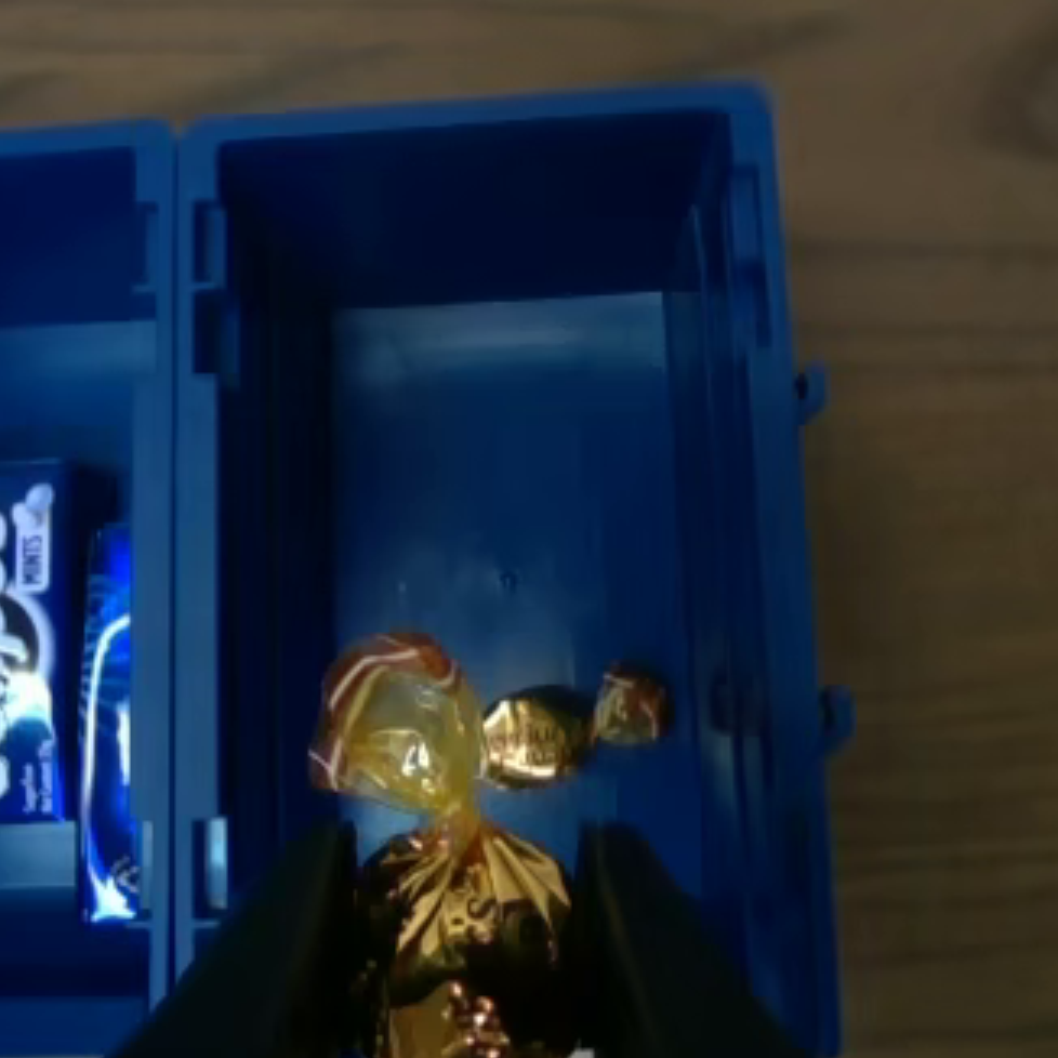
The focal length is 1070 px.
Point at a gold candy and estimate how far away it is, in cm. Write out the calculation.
Position in the image: (540, 738)
Edge pixels: (535, 689), (535, 787)
Size in pixels = 787 - 689 = 98 px
Physical size ~ 2.0 cm
Depth = focal length * physical size / size in pixels = 1070 * 2.0 / 98 = 21.8 cm
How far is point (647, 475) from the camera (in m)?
0.251
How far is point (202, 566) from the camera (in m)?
0.172
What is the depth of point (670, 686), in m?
0.242
